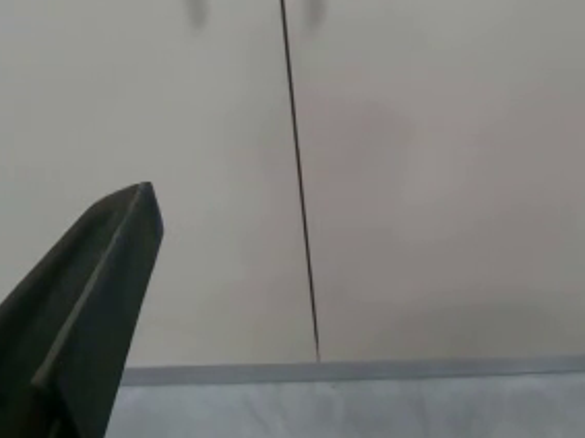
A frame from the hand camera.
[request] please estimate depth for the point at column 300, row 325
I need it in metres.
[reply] 0.666 metres.
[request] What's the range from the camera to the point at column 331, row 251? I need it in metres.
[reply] 0.598 metres.
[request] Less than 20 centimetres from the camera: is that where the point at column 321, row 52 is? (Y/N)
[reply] N.
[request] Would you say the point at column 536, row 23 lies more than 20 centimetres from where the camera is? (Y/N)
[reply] Y.
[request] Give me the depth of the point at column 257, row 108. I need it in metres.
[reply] 0.501 metres.
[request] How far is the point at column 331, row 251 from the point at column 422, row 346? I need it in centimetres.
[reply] 17.1 centimetres.
